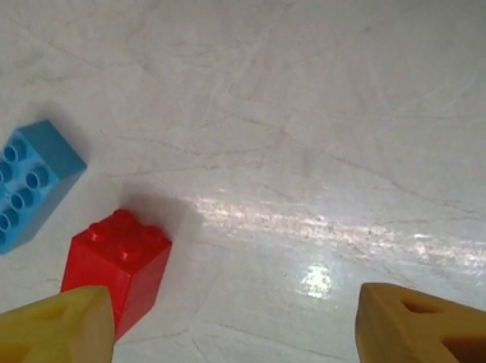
Query: Does nudging the blue lego at [36, 167] toward the left edge of the picture mean closing in on the red lego at [119, 255] sideways?
Result: no
Query: Relative to the red lego at [119, 255], does the gripper go toward or away from it when sliding slightly right in the camera's view?
Result: away from
